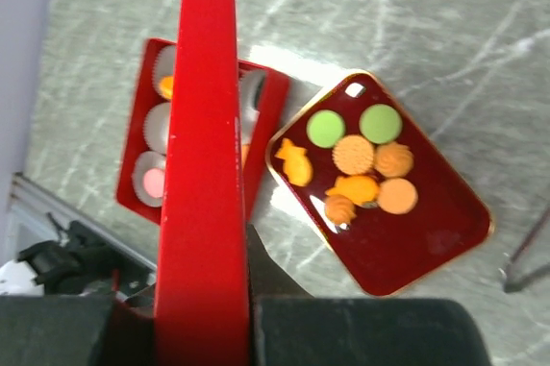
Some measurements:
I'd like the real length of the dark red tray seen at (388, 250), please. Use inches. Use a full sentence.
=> Taking its longest dimension, the dark red tray seen at (388, 250) measures about 9.6 inches.
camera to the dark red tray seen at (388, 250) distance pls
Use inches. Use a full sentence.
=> Relative to the camera, the dark red tray seen at (388, 250) sits at a depth of 17.8 inches.
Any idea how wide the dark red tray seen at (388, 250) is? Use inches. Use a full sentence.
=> The estimated width of the dark red tray seen at (388, 250) is 6.5 inches.
